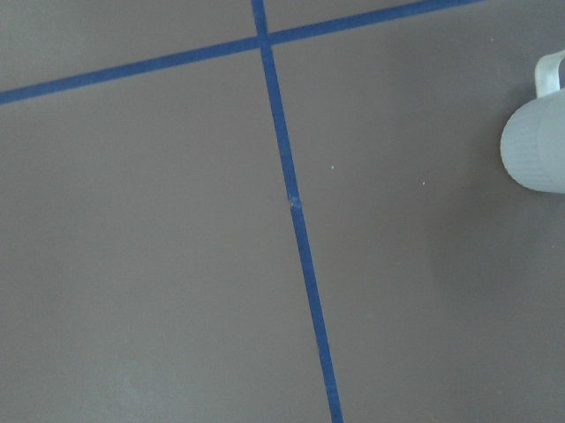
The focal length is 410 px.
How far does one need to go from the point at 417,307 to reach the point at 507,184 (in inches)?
5.16

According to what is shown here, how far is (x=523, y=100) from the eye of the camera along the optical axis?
0.345 metres

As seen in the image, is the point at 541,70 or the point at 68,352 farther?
the point at 68,352

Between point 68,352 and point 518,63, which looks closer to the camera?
point 518,63

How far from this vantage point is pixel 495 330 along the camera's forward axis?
1.182 ft

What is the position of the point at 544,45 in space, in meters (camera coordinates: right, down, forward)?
(0.218, -0.141, 0.341)

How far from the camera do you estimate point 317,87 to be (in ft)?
1.134

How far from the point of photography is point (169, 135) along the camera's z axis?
35.0cm

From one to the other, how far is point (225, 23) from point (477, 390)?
0.387 m

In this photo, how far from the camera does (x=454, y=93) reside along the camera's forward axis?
1.132 ft

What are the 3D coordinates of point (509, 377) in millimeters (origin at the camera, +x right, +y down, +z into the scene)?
(201, 146, 363)

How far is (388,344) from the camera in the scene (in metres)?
0.362

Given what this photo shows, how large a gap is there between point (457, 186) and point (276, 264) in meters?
0.169

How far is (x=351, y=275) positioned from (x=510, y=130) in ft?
0.582

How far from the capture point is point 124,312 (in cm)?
36.2

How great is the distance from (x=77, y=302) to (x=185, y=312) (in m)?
0.096

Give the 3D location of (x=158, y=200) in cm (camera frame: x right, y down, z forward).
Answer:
(-10.7, -1.2, 35.4)

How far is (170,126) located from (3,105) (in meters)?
0.145

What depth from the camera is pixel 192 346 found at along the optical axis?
36.4cm

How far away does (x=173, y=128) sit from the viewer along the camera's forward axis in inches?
13.76
